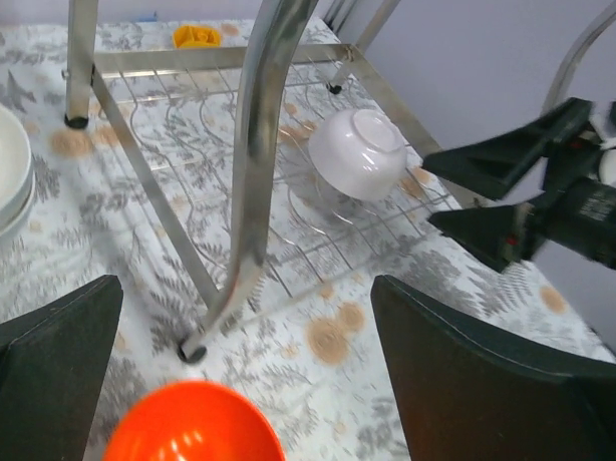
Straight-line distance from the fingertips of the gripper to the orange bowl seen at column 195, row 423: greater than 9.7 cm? Yep.
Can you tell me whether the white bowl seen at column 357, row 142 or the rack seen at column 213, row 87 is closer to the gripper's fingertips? The white bowl.
